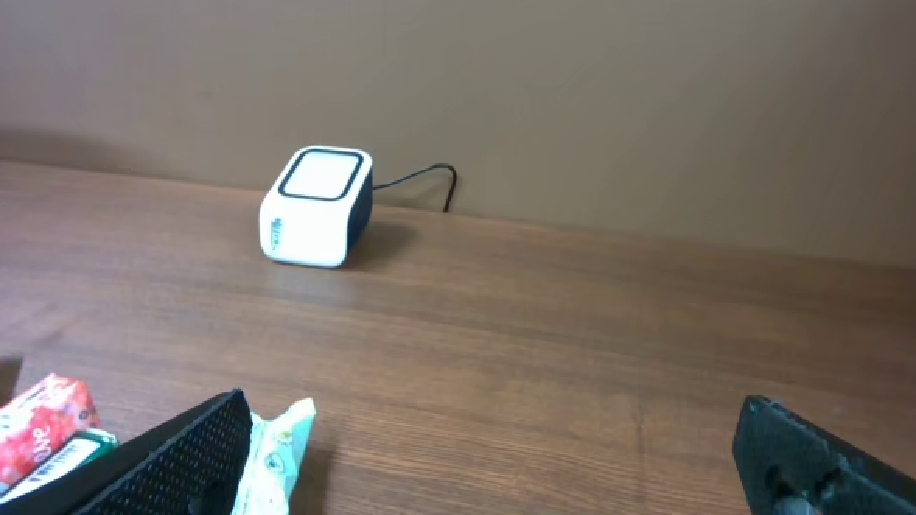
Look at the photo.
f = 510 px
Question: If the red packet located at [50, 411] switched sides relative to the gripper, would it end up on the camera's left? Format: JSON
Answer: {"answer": "no"}

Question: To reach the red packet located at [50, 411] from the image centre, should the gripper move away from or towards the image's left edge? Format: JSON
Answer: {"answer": "towards"}

